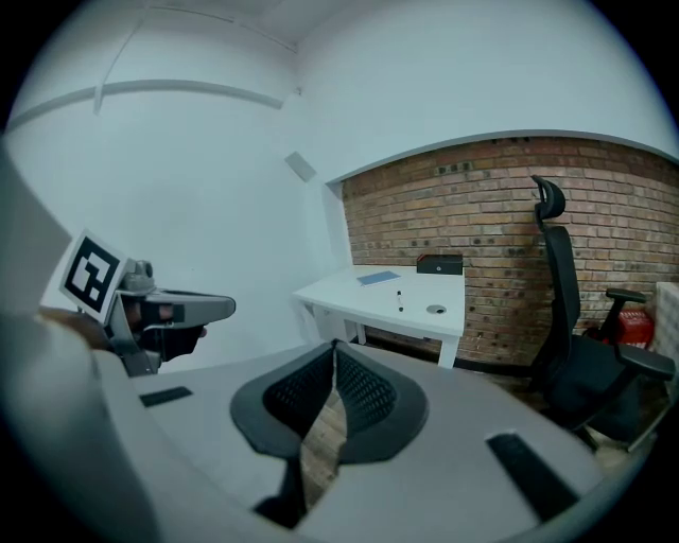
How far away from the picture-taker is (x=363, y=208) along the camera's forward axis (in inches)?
44.05

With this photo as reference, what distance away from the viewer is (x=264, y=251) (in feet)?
3.057

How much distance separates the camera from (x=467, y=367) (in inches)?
33.72

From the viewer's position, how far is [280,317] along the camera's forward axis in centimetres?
101.4

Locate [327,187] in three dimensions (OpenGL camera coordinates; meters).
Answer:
(-0.076, 0.590, -1.104)

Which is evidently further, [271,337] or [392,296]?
[271,337]

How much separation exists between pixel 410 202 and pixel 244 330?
1.260 m

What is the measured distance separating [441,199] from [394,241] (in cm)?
39.3

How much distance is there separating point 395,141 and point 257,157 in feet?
2.739

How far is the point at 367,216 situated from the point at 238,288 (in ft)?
3.161

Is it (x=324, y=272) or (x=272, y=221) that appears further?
(x=324, y=272)

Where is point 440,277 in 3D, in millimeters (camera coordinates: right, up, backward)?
(519, -49, -727)

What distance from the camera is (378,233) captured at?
109.8cm

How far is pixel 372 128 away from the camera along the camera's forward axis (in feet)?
2.448

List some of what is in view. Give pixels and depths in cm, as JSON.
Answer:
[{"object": "desk", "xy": [351, 292], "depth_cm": 75.9}]

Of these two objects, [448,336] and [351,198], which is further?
[351,198]

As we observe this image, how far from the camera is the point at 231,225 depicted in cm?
77.7

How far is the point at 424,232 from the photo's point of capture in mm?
890
